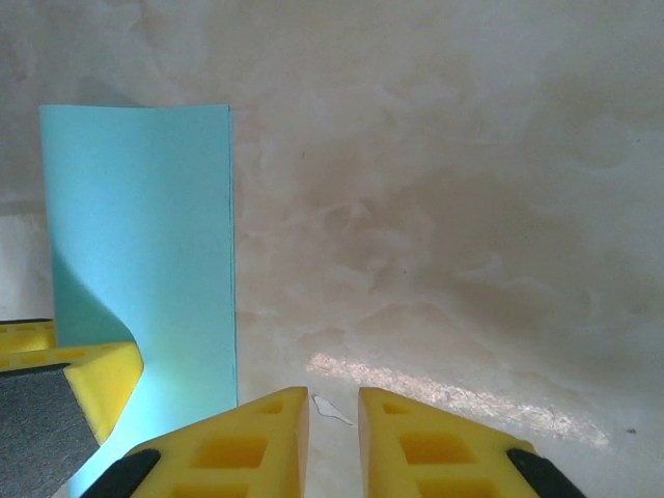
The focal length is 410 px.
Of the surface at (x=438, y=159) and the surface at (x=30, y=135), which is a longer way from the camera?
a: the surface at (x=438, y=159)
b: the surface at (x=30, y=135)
b
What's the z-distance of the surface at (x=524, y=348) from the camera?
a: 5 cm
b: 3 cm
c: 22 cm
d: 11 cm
d
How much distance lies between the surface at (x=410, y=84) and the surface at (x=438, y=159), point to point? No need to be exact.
2 cm
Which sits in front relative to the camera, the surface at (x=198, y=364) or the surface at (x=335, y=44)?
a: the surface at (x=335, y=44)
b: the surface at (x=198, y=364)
a
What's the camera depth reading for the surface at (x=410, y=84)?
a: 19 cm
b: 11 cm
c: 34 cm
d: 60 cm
b
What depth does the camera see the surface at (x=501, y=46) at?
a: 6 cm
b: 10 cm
b
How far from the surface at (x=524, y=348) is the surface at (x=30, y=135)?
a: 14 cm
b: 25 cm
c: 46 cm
b
